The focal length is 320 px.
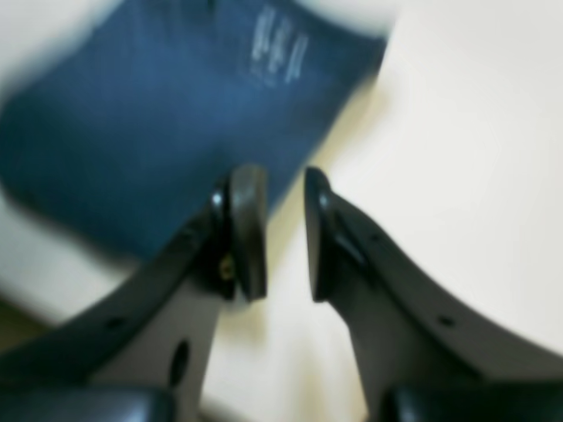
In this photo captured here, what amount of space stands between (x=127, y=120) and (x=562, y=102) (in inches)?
11.26

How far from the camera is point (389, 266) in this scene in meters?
0.071

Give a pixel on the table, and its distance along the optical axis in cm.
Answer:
(494, 175), 20.3 cm

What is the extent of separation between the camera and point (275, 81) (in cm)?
20.9

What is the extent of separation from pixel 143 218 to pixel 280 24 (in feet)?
0.504

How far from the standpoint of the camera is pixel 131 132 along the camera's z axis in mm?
208

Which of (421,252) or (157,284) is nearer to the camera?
(157,284)

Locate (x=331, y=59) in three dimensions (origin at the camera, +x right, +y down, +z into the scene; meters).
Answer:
(0.033, -0.099, 0.209)

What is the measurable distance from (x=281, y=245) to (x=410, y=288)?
138mm

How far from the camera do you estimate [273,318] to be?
0.196m

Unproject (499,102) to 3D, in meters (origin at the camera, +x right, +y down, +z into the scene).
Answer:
(0.143, -0.071, 0.209)

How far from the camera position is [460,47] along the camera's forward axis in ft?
0.699

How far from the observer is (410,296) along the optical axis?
61 millimetres

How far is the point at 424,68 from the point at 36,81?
25.5 cm

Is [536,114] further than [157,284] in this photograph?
Yes

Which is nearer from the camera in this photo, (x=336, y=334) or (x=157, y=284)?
(x=157, y=284)

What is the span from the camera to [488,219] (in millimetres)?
200

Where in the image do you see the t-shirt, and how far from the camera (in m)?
(141, 123), 0.209 m

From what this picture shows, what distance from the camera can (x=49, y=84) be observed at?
0.689ft
